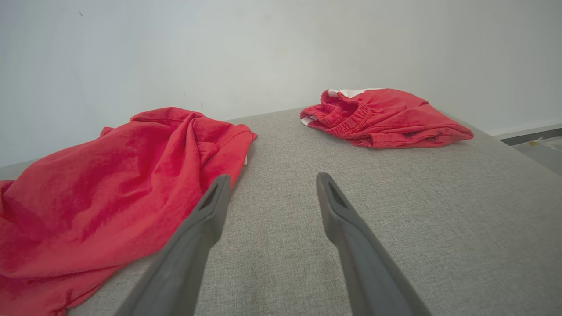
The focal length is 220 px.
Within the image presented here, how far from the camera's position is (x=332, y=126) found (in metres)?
0.287

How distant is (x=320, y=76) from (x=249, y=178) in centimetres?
41.9

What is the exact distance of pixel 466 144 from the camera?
262mm

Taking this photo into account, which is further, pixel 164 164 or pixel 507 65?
pixel 507 65

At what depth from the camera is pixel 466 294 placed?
13.4 cm

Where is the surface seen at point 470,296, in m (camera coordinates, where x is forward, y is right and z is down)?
(0.133, 0.123, 0.081)

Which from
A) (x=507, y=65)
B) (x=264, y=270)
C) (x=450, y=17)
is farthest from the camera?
(x=507, y=65)

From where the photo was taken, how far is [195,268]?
69mm

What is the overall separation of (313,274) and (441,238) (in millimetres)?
106

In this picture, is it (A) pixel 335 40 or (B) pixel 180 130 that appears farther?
(A) pixel 335 40

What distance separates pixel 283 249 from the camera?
0.581ft

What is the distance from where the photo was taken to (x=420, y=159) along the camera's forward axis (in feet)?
0.806

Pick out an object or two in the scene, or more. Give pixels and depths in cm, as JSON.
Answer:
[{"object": "garment", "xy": [109, 176], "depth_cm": 22.9}]

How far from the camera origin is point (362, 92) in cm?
33.8

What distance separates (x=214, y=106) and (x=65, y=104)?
378 mm

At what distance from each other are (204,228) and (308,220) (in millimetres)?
130

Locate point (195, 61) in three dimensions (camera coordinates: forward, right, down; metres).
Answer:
(0.507, -0.207, -0.267)

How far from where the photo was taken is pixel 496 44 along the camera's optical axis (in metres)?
0.540
